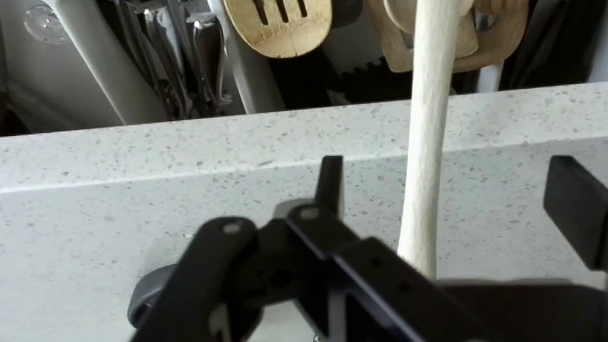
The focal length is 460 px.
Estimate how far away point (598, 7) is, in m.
0.335
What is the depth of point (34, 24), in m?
0.306
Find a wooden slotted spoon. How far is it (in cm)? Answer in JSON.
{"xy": [274, 35], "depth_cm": 26.5}
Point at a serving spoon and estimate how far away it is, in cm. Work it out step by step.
Position in the image: (430, 89)
Opposite edges: (412, 86), (449, 90)
Apparent size = sqrt((449 - 412)^2 + (90 - 86)^2) = 37 px
Real size: about 1.6 cm
Depth = focal length * real size / apparent size = 460 * 1.6 / 37 = 19.9 cm
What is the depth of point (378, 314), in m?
0.082
